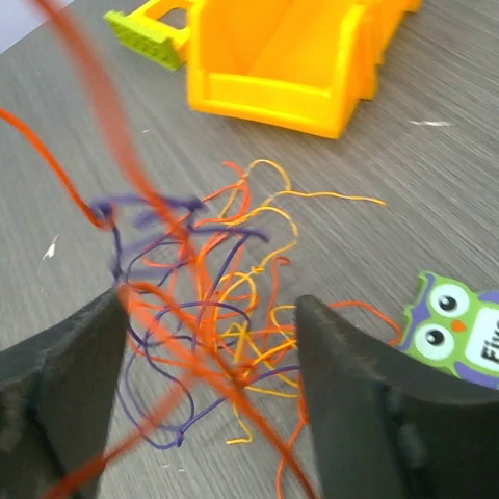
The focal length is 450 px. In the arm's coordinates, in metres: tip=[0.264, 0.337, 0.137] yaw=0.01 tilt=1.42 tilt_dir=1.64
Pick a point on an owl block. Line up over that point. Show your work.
Owl block: at (474, 335)
Where the gripper would land: (284, 388)
Offset right in the image ≈ 0.097 m
Offset up in the image ≈ 0.013 m
Image right, in the arm's axes = (cos(yaw), sin(yaw)) = (cos(0.01), sin(0.01)) = (1.000, 0.010)
Image up, in the arm's axes = (-sin(yaw), cos(yaw)) = (-0.010, 1.000)
Move = offset right × image right + offset up × image up = 0.097 × (1.000, 0.010) + 0.013 × (-0.010, 1.000) = (0.097, 0.014) m
New position = tip + move = (0.264, 0.337) + (0.097, 0.014) = (0.361, 0.351) m
Distance to move = √(0.097² + 0.014²) = 0.098 m
Already lined up (within 0.02 m)? 0.098 ≥ 0.02, so no
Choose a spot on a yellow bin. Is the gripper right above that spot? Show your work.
Yellow bin: at (285, 54)
Where the gripper would land: (284, 388)
Offset right in the image ≈ 0.022 m
Offset up in the image ≈ 0.264 m
Image right, in the arm's axes = (cos(yaw), sin(yaw)) = (cos(0.01), sin(0.01)) = (1.000, 0.010)
Image up, in the arm's axes = (-sin(yaw), cos(yaw)) = (-0.010, 1.000)
Move = offset right × image right + offset up × image up = 0.022 × (1.000, 0.010) + 0.264 × (-0.010, 1.000) = (0.019, 0.264) m
New position = tip + move = (0.264, 0.337) + (0.019, 0.264) = (0.283, 0.601) m
Distance to move = √(0.019² + 0.264²) = 0.265 m
Lined up (within 0.02 m)? 0.265 ≥ 0.02, so no
